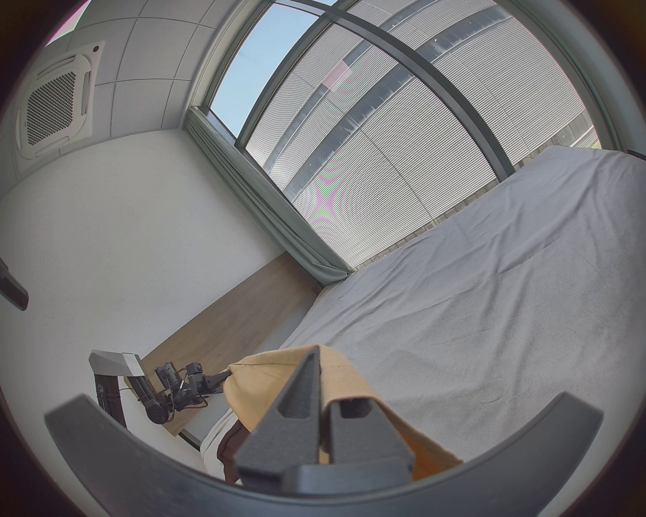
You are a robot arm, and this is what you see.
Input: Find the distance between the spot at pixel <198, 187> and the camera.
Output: Depth: 1308 mm.
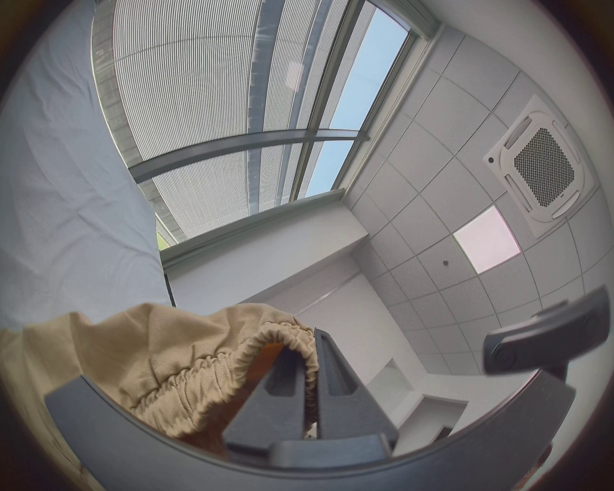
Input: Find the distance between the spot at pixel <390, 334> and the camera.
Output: Depth: 2074 mm.
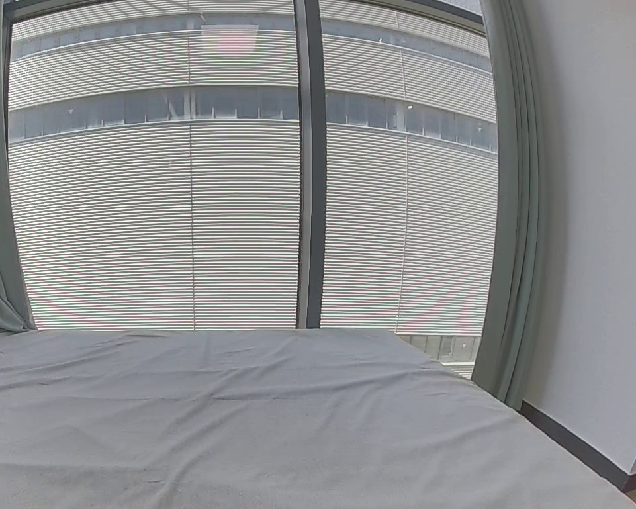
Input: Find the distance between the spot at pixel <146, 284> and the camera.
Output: Depth: 1375 mm.
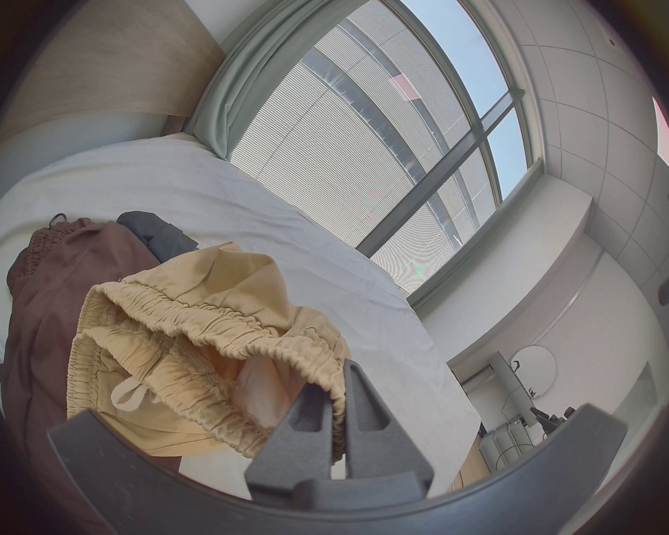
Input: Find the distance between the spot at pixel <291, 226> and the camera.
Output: Depth: 809 mm.
